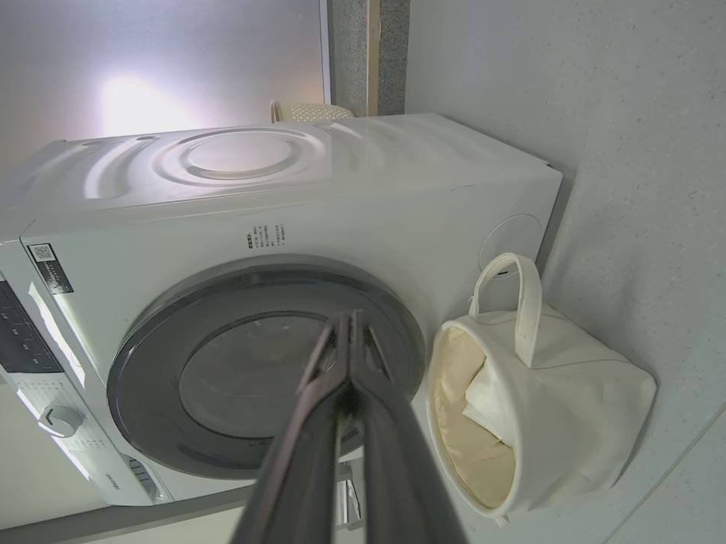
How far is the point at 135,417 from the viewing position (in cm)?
51.5

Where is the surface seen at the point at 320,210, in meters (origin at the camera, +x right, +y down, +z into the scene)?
(-0.054, -0.076, 0.463)

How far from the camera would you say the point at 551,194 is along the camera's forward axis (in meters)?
0.53

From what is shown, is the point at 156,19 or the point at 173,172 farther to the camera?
the point at 156,19

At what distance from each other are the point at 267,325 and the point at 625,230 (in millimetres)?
479

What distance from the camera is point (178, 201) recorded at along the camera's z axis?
469 millimetres

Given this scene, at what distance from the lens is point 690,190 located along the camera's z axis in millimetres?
381

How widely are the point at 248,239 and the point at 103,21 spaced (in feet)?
3.23

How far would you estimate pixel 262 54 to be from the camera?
113.1 cm

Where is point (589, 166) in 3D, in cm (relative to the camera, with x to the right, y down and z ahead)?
(29.6, -13.8, 49.3)

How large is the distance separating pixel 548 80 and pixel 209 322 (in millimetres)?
579

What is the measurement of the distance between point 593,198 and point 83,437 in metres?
0.82

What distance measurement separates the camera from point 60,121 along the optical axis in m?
1.01

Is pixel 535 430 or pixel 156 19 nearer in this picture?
pixel 535 430

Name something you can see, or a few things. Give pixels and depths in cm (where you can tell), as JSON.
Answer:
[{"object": "door", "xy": [225, 386], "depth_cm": 60.3}, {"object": "basket", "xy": [572, 431]}]

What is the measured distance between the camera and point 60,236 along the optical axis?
39.5cm

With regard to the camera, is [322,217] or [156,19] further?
[156,19]

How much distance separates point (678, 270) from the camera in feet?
1.32
